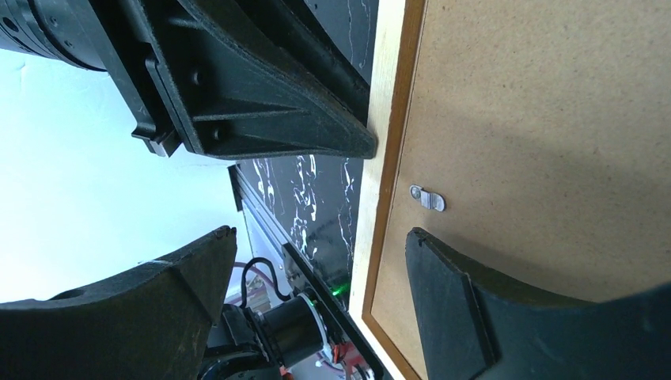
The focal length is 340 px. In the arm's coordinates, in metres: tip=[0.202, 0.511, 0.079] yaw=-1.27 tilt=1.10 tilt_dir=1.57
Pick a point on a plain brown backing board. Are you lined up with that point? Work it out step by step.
Plain brown backing board: pixel (536, 142)
Going straight down, the gripper lands at: (401, 203)
Gap right in the image: about 0.052 m
Gap up in the image: about 0.055 m
Image right, in the arm's axes = (cos(yaw), sin(yaw)) = (cos(-1.27), sin(-1.27)) = (0.296, -0.955)
Image up, in the arm's axes = (-sin(yaw), cos(yaw)) = (0.955, 0.296)
Move = gap right * image right + gap up * image up = 0.052 * (0.296, -0.955) + 0.055 * (0.955, 0.296) = (0.068, -0.033) m
New position = tip + move = (0.202, 0.511) + (0.068, -0.033) = (0.270, 0.478) m
Distance to move = sqrt(0.068^2 + (-0.033)^2) = 0.076 m
Lined up (within 0.02 m)? 0.076 >= 0.02, so no
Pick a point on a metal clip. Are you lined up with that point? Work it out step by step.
Metal clip: pixel (432, 199)
Going straight down, the gripper lands at: (401, 203)
Gap right in the image: about 0.018 m
Gap up in the image: about 0.014 m
Image right, in the arm's axes = (cos(yaw), sin(yaw)) = (cos(-1.27), sin(-1.27)) = (0.296, -0.955)
Image up, in the arm's axes = (-sin(yaw), cos(yaw)) = (0.955, 0.296)
Move = gap right * image right + gap up * image up = 0.018 * (0.296, -0.955) + 0.014 * (0.955, 0.296) = (0.019, -0.013) m
New position = tip + move = (0.202, 0.511) + (0.019, -0.013) = (0.221, 0.498) m
Distance to move = sqrt(0.019^2 + (-0.013)^2) = 0.023 m
Lined up (within 0.02 m)? 0.023 >= 0.02, so no
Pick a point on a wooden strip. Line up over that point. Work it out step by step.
Wooden strip: pixel (385, 116)
Going straight down, the gripper lands at: (401, 203)
Gap right in the image: about -0.007 m
Gap up in the image: about 0.044 m
Image right, in the arm's axes = (cos(yaw), sin(yaw)) = (cos(-1.27), sin(-1.27)) = (0.296, -0.955)
Image up, in the arm's axes = (-sin(yaw), cos(yaw)) = (0.955, 0.296)
Move = gap right * image right + gap up * image up = -0.007 * (0.296, -0.955) + 0.044 * (0.955, 0.296) = (0.040, 0.020) m
New position = tip + move = (0.202, 0.511) + (0.040, 0.020) = (0.242, 0.531) m
Distance to move = sqrt(0.040^2 + 0.020^2) = 0.045 m
Lined up before the move (within 0.02 m)? 0.045 >= 0.02, so no
